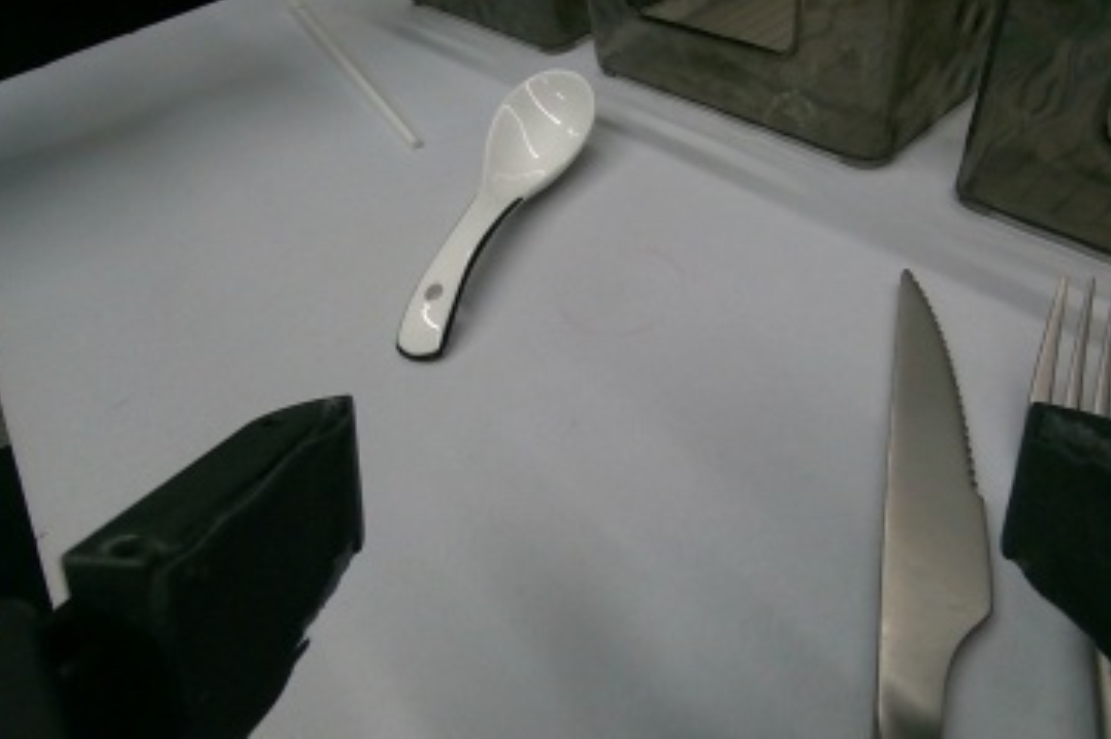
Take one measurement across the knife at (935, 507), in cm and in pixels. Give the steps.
Real size ≈ 1.9 cm
Opposite edges: (888, 505), (983, 509)
Size in the image = √((983 − 888)² + (509 − 505)²) = 95 px
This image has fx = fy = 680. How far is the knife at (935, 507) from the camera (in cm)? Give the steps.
Depth = focal length × real size / size in the image = 680 × 1.9 / 95 = 13.6 cm
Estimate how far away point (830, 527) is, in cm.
14.8
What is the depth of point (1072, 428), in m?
0.08
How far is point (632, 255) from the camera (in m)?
0.22
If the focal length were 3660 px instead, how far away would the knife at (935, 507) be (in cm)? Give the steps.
Depth = focal length × real size / size in the image = 3660 × 1.9 / 95 = 73.2 cm
